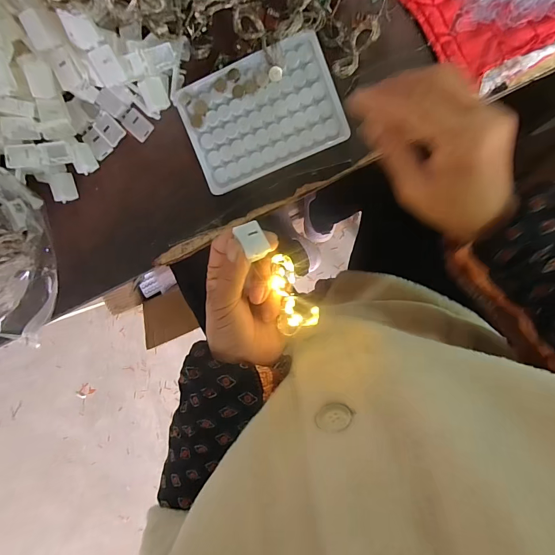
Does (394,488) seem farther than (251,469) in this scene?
No

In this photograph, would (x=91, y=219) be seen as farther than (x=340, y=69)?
Yes

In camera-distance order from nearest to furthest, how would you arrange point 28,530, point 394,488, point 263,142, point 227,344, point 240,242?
point 394,488
point 240,242
point 227,344
point 263,142
point 28,530

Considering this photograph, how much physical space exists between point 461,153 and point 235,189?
18.4 centimetres

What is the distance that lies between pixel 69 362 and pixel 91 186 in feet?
3.448

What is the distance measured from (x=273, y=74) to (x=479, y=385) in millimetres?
279

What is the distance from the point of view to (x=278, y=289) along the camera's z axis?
26.4 centimetres

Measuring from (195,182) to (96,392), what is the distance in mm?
1113

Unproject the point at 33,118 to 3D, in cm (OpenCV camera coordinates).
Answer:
(-21.7, -14.2, 30.8)

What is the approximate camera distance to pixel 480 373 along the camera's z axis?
215 millimetres

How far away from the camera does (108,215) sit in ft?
1.152

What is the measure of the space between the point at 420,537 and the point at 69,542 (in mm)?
1715

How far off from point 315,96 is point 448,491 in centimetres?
29.0

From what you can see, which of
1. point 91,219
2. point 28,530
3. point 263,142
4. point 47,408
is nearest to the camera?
point 263,142

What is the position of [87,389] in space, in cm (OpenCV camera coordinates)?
(-65.1, 38.3, 118.4)

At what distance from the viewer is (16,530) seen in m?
1.361

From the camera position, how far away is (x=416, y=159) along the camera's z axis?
0.775 feet

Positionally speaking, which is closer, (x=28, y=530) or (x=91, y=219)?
(x=91, y=219)

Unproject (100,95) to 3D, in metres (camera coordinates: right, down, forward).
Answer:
(-0.163, -0.167, 0.317)

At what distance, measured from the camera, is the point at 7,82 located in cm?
29.1

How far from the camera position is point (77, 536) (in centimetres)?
132.2

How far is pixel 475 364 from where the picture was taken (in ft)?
0.729

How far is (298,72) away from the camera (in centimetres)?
29.2
